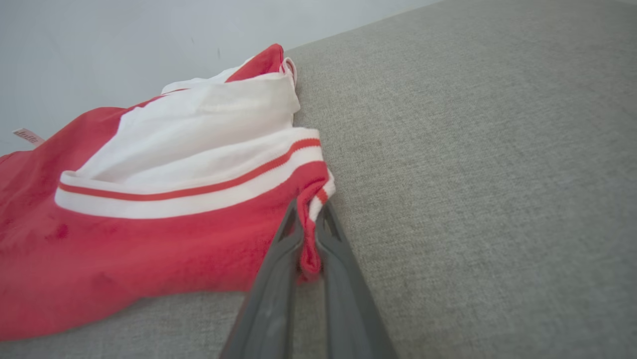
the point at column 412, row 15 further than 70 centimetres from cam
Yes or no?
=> No
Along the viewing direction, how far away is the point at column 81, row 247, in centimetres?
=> About 13 centimetres
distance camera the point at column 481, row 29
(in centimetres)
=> About 20 centimetres
